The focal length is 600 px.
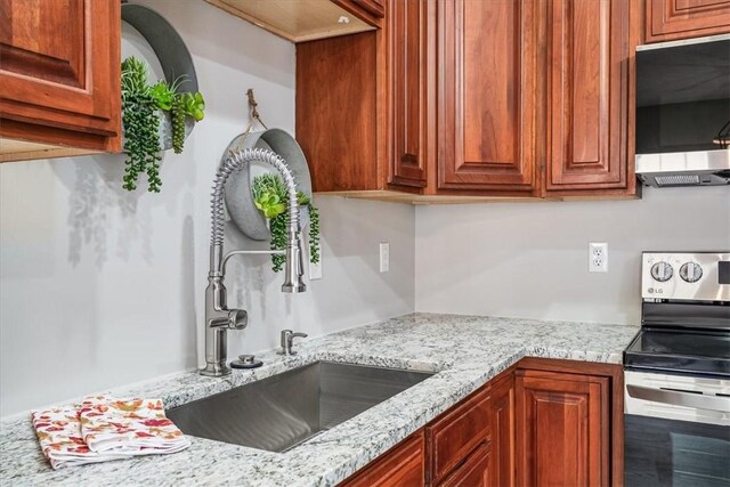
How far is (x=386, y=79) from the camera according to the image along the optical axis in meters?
1.81

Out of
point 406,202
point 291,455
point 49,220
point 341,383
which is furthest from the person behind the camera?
point 406,202

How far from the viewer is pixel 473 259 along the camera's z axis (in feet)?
8.39

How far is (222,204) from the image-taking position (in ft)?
4.76

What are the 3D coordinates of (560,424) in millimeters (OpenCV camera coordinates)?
(601, 557, 1843)

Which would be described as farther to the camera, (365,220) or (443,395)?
(365,220)

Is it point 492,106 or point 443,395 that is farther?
point 492,106

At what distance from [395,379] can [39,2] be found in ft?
4.03

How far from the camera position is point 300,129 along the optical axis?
1915mm

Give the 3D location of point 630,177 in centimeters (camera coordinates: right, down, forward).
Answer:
(88, -22, 200)

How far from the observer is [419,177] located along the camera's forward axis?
202 cm

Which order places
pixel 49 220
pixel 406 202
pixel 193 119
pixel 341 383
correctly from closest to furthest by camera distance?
pixel 49 220 < pixel 193 119 < pixel 341 383 < pixel 406 202

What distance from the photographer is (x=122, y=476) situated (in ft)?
2.89

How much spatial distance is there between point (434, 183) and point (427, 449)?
40.6 inches

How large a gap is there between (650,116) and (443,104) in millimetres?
668

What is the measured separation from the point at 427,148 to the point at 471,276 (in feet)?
2.38

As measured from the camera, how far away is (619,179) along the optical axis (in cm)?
201

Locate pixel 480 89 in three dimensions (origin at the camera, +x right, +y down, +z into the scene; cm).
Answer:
(40, -54, 210)

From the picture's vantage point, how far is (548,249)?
2.42 meters

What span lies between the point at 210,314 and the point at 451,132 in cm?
108

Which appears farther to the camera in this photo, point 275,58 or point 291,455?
point 275,58

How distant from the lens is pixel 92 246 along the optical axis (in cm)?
126

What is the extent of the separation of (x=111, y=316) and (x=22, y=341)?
20 cm
